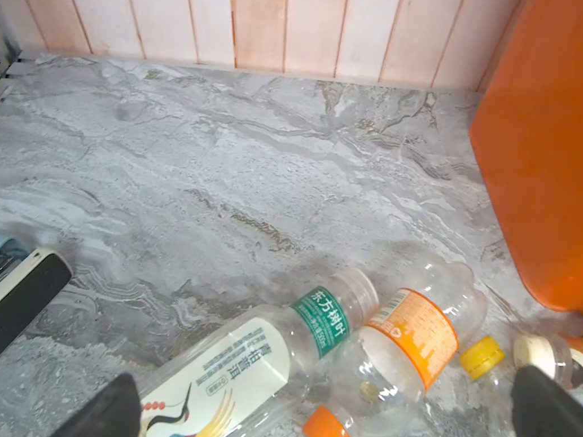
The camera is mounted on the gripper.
If the gripper moved sideways into the orange-label bottle at (410, 320), which side of the gripper, left or right, would lead into the contact, as the camera sees it?
(A) right
(B) left
A
To tow the yellow cap at (485, 353) closer to the centre of the photo, which side of it should the rope be tied to, left or right?
(A) right
(B) left
B
If the gripper moved left, as seen from its wrist camera, would that carry it toward the yellow cap at (485, 353)?
(A) yes
(B) no
B
Suppose the orange-label bottle at (410, 320) gets nudged to the right in the picture; would it end up more centred?
(A) yes
(B) no
B
